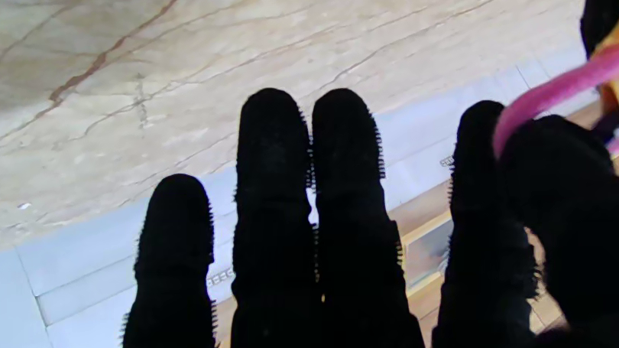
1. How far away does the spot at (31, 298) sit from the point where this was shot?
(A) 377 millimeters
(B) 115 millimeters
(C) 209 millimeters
A
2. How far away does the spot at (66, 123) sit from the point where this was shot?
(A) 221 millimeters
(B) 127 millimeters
A
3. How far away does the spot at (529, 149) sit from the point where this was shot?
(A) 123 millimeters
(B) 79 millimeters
B
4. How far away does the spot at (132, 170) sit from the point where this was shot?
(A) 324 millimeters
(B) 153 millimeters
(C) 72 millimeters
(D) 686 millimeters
A
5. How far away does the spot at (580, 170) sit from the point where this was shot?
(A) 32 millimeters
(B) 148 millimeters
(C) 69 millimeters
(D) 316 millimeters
C
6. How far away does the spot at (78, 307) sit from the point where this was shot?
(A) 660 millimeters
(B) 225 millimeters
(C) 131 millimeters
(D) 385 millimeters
D
